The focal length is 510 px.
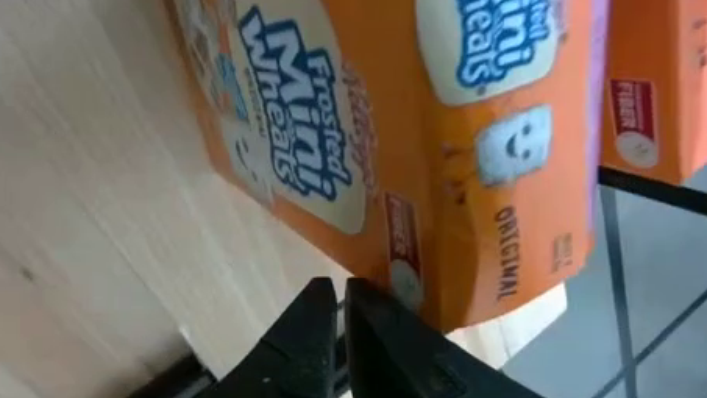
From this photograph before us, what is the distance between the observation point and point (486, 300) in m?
0.092

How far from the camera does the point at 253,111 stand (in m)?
0.128

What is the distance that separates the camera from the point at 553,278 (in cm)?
9.6

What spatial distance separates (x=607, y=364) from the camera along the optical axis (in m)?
2.264

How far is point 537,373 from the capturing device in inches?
78.58

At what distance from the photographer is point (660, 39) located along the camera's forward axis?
0.343 ft

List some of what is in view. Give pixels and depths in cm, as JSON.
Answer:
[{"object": "orange boxes", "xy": [320, 114], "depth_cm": 10.1}]

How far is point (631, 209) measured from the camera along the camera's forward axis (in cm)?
198.6

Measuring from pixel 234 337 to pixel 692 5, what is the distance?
184 millimetres

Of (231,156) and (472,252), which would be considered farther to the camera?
(231,156)

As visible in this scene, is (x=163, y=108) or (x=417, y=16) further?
(x=163, y=108)

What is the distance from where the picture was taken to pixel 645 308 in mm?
2272

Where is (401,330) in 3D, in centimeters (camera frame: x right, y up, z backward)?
(0.7, -2.0, -8.0)

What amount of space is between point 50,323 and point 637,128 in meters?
0.227

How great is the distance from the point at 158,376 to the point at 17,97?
0.156m

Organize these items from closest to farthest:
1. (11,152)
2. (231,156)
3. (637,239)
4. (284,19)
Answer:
1. (284,19)
2. (231,156)
3. (11,152)
4. (637,239)

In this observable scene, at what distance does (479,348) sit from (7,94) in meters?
0.321

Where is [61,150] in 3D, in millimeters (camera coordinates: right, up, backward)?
(-95, 16, -157)
